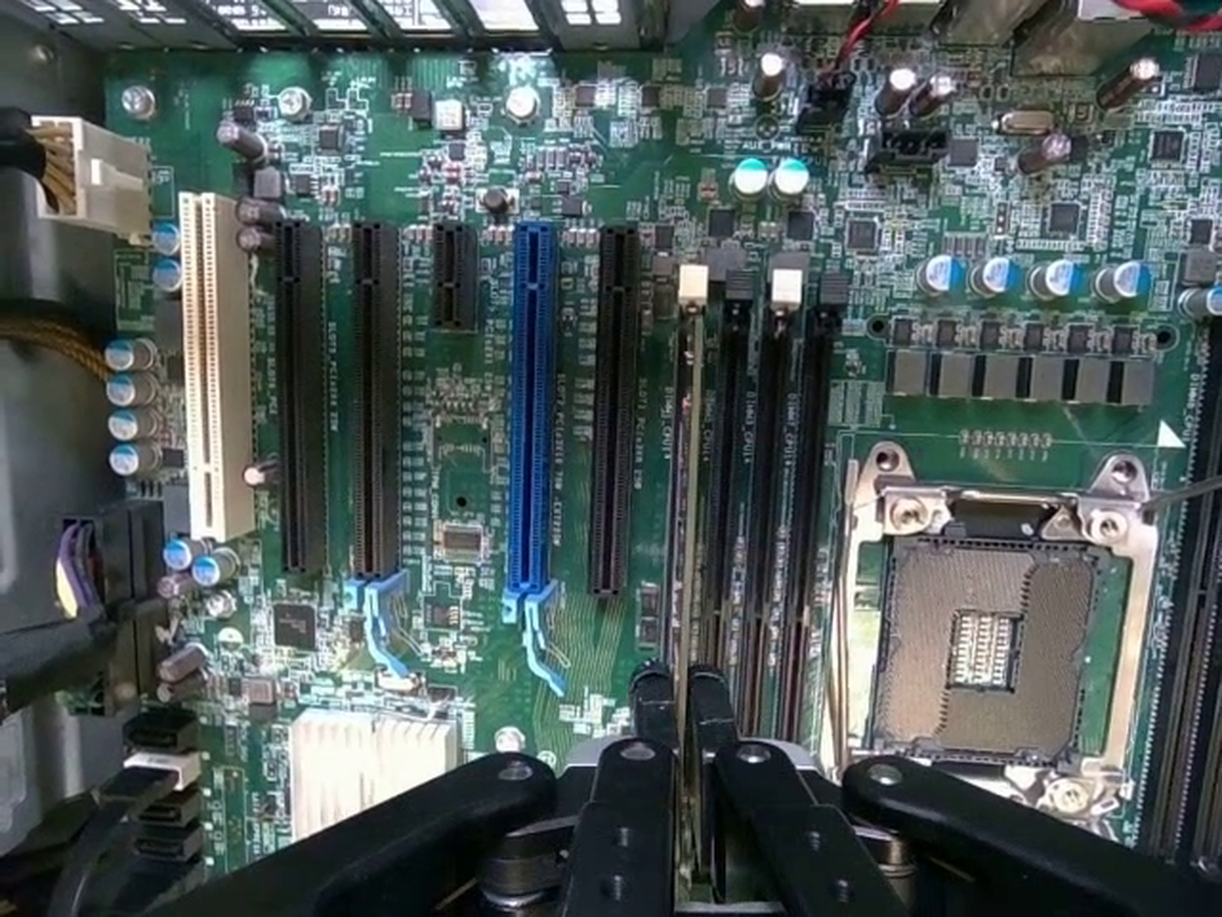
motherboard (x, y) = (461, 497)
